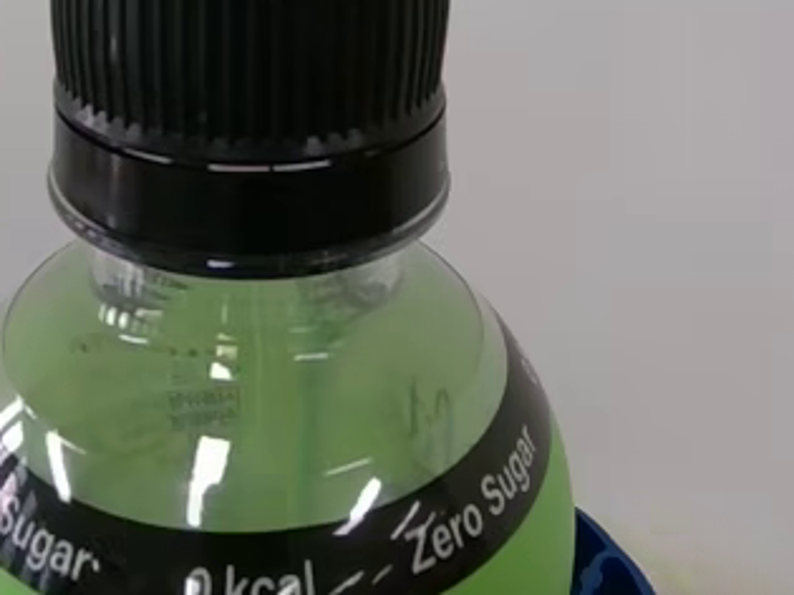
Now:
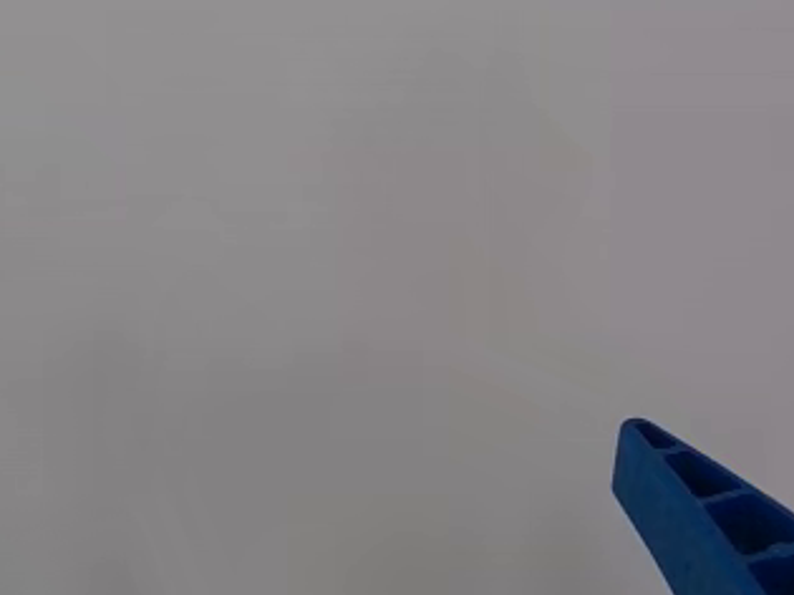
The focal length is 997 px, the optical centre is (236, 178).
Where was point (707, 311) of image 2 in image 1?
[677, 259]
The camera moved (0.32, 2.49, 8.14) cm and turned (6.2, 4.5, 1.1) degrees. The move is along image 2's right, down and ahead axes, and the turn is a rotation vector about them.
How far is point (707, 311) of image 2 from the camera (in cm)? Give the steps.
Same point in image 1: (677, 259)
Lens distortion: small
Corrected for the turn = (677, 259) rotated by (-6.2, -4.5, -1.1) degrees = (594, 357)
Parallax in x = 594 - 707 = -113 px
Pixels from centre = 594 - 236 = 358 px
Depth = (focal length * move right - pixels from centre * move ahead) / parallax = (997 * 0.32 - 358 * 8.14) / (-113) = (319.04 - 2914.12) / (-113) = -2595.08 / (-113) = 23.0 cm
